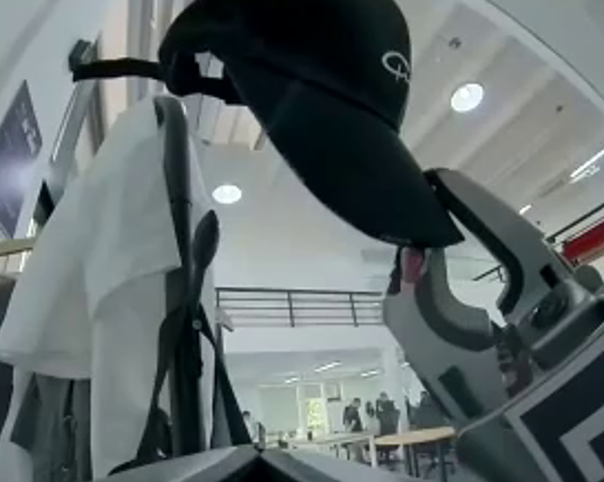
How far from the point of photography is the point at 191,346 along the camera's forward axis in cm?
21.6

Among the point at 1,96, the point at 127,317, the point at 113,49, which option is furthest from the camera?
the point at 113,49

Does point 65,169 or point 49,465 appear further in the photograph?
point 65,169

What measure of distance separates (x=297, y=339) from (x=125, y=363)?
602.5cm

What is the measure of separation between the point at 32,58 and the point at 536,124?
297.59 inches

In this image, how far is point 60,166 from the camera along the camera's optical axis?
2.09 meters

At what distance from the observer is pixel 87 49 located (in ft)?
4.57

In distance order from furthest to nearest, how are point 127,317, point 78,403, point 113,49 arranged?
point 113,49, point 78,403, point 127,317

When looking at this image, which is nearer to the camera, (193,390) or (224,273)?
(193,390)

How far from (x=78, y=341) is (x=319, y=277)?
660.4 cm

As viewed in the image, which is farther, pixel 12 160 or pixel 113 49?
pixel 113 49

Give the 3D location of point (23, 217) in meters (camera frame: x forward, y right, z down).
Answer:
(0.942, -0.966, -0.111)

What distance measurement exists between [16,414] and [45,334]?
0.15m

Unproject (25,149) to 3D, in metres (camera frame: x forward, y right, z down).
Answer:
(0.926, -0.939, -0.353)

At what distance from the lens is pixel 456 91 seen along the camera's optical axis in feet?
16.01

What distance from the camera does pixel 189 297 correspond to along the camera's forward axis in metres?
0.23

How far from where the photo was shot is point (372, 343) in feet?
20.99

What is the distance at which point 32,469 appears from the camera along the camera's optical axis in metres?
0.24

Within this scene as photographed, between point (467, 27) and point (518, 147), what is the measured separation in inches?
123.40

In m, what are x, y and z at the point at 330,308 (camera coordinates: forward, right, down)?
(6.564, 0.586, 1.330)

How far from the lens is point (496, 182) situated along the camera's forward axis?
24.509 feet

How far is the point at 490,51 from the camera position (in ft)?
15.49

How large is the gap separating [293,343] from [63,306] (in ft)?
19.50
